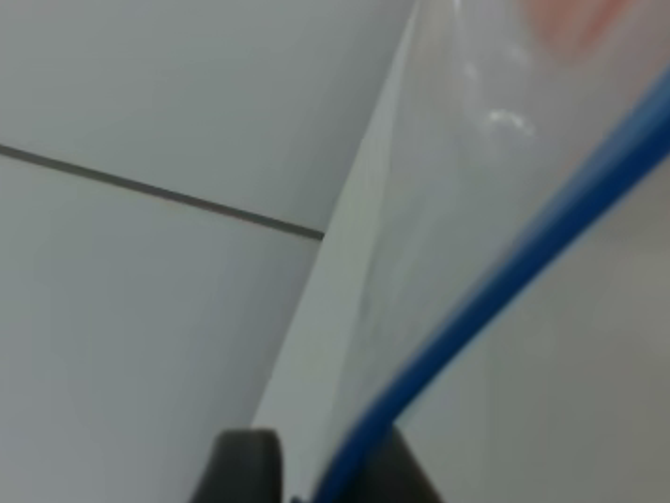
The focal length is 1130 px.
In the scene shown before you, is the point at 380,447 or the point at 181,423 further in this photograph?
the point at 181,423

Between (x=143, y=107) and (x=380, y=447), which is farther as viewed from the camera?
(x=143, y=107)

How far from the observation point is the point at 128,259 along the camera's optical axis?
39.7cm

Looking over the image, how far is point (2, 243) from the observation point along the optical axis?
389mm

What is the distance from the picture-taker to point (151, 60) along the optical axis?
1.191 ft

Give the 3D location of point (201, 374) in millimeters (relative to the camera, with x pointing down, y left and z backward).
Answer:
(45, 49, -419)

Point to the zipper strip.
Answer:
[554, 250]

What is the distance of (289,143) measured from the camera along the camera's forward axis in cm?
38.0

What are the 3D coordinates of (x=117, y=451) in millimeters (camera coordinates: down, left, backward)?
(76, 82, -429)

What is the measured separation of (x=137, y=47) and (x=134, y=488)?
17.4 centimetres

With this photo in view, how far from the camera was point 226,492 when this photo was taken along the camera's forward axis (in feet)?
0.342

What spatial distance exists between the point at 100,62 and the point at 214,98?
38mm

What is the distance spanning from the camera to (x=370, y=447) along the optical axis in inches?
4.48

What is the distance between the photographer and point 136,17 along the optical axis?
357 millimetres

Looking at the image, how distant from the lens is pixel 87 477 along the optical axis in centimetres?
43.2

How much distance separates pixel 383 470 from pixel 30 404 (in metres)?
0.331
